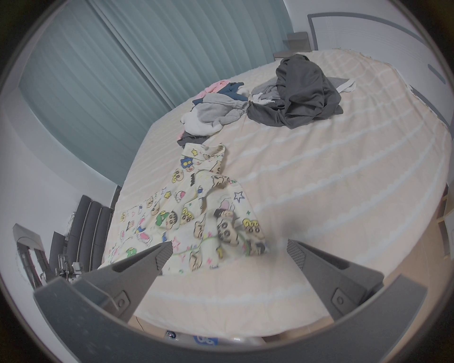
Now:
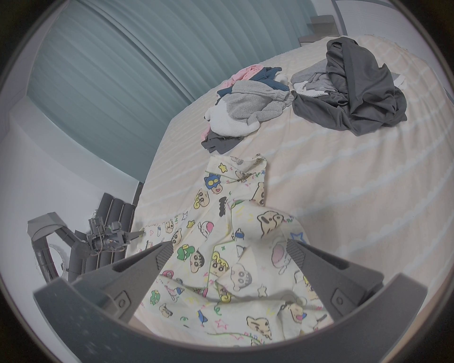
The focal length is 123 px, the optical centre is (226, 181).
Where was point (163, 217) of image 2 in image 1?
[142, 202]
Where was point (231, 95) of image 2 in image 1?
[202, 104]
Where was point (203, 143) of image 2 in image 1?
[178, 141]
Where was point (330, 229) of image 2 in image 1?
[262, 187]
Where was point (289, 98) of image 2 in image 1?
[246, 106]
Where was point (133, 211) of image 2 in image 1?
[111, 214]
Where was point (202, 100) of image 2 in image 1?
[181, 107]
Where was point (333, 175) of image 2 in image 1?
[266, 154]
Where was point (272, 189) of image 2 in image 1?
[224, 168]
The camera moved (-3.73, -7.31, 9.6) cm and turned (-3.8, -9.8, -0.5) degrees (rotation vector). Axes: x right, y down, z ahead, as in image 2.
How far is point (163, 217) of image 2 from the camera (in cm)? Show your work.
Match in image 1: (142, 202)
Lens distortion: too large to triangulate
Depth: about 37.7 cm
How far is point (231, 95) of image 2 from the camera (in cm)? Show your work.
Match in image 1: (202, 104)
Lens distortion: too large to triangulate
Depth: about 33.8 cm
